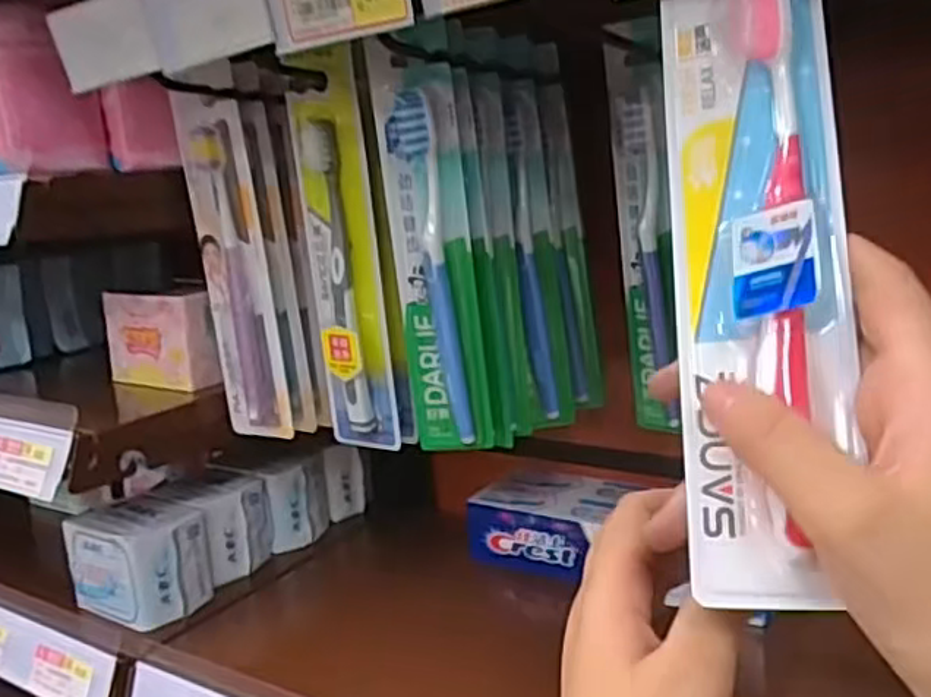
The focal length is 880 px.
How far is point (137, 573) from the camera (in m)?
0.588
